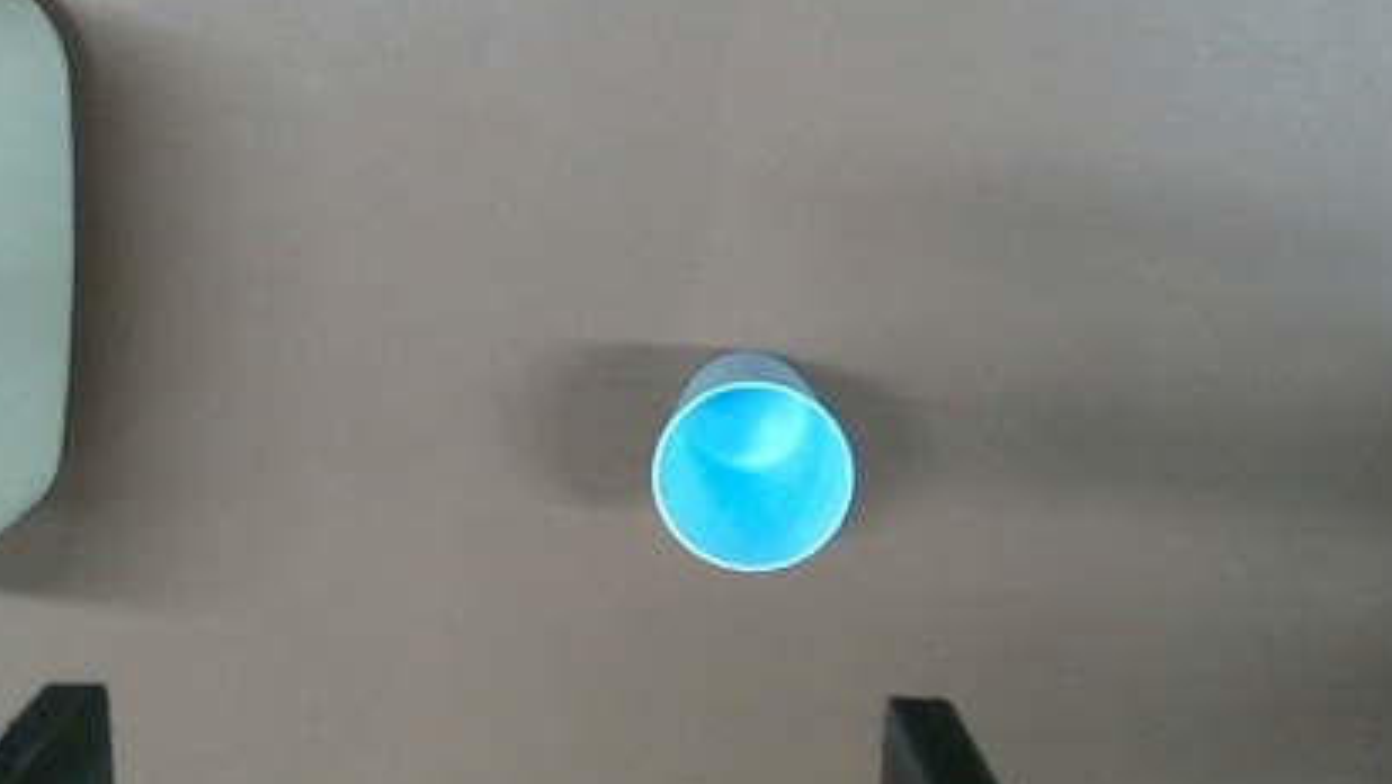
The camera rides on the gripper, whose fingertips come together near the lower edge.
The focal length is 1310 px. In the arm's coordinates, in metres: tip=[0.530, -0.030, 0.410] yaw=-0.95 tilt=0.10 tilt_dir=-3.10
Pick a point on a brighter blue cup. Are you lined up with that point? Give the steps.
Brighter blue cup: pixel (755, 468)
Where the gripper would land: (610, 250)
Offset right in the picture ≈ 0.062 m
Offset up in the picture ≈ -0.094 m
Picture right, in the arm's axes = (cos(yaw), sin(yaw)) = (cos(-0.95), sin(-0.95)) = (0.582, -0.813)
Picture up, in the arm's axes = (-sin(yaw), cos(yaw)) = (0.813, 0.582)
Move = offset right · picture right + offset up · picture up = 0.062 · (0.582, -0.813) + (-0.094) · (0.813, 0.582) = (-0.040, -0.105) m
Goal = tip + move = (0.530, -0.030) + (-0.040, -0.105) = (0.490, -0.135) m
Length of the move = √((-0.040)² + (-0.105)²) = 0.112 m
Lined up (within 0.02 m)? 0.112 ≥ 0.02, so no
